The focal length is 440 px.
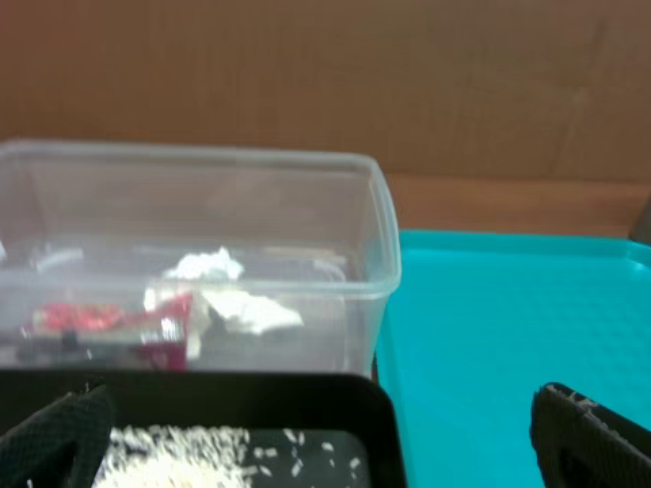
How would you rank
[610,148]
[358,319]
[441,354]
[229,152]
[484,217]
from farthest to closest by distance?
[610,148] → [484,217] → [229,152] → [441,354] → [358,319]

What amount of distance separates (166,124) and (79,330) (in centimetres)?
40.9

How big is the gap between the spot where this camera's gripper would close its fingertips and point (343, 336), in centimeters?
15.0

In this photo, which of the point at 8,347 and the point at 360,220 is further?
the point at 360,220

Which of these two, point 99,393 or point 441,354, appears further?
point 441,354

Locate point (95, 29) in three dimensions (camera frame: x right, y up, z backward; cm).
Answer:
(-27.8, 26.0, -52.8)

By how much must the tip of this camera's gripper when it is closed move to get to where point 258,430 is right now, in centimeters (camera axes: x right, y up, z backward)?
(-3.9, -7.7, -16.6)

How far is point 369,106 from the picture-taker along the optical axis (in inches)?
22.51

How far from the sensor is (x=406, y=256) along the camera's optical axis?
0.428 metres

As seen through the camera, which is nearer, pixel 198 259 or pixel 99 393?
pixel 99 393

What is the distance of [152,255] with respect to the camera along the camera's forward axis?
0.412m

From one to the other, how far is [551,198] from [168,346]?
506 mm

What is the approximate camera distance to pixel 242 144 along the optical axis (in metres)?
0.603

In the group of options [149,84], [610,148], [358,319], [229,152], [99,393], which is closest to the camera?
[99,393]

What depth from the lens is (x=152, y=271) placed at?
392 millimetres

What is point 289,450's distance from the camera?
0.824 feet

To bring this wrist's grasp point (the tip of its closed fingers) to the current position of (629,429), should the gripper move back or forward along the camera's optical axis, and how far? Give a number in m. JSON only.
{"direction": "back", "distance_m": 0.025}

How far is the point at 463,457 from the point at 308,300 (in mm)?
132

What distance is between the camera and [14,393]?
0.827ft

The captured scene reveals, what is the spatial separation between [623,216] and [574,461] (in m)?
0.552

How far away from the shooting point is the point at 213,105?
22.63 inches

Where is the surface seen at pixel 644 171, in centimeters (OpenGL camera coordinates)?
(45.2, 10.3, -61.8)

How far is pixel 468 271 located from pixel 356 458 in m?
0.223

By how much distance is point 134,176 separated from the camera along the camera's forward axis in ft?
1.253

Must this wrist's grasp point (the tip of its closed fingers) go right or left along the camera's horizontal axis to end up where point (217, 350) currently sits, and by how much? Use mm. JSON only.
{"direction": "left", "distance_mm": 60}

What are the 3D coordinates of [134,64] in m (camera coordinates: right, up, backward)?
(-0.238, 0.225, -0.548)
